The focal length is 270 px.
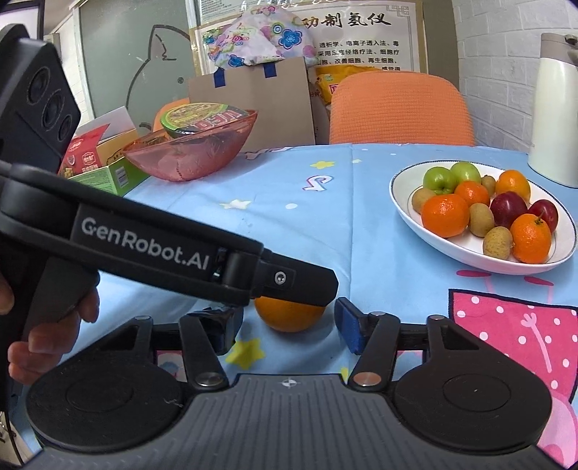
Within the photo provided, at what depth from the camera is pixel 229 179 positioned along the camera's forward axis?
41.2 cm

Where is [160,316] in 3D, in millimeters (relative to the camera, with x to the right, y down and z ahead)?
(-99, 62, 183)

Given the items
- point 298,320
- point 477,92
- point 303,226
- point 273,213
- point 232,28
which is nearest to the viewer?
point 298,320

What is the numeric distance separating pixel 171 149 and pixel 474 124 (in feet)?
3.156

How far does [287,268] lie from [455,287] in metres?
0.140

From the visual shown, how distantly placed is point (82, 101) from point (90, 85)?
14.7cm

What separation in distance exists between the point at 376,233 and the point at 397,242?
0.023m

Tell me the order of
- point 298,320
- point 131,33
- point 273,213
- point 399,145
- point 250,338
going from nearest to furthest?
point 298,320
point 250,338
point 273,213
point 399,145
point 131,33

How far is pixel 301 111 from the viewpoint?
0.828m

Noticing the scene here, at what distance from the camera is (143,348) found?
0.209 ft

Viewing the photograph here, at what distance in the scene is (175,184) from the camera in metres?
0.439

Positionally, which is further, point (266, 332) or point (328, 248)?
point (328, 248)

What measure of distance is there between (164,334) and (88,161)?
20.32 inches

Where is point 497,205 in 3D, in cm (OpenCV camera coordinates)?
(18.4, -2.6, 18.6)

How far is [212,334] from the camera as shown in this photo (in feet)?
0.304

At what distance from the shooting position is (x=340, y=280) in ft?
0.630

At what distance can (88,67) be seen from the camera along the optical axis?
1.050 meters

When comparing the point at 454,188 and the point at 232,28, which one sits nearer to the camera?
the point at 454,188

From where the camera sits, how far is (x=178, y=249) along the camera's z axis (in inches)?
2.58

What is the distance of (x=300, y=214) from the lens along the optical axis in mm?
286

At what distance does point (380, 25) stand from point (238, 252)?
1.111 metres

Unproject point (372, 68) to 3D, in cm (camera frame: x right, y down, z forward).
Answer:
(31.8, -64.1, 86.8)

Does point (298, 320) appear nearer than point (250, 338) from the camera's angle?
Yes
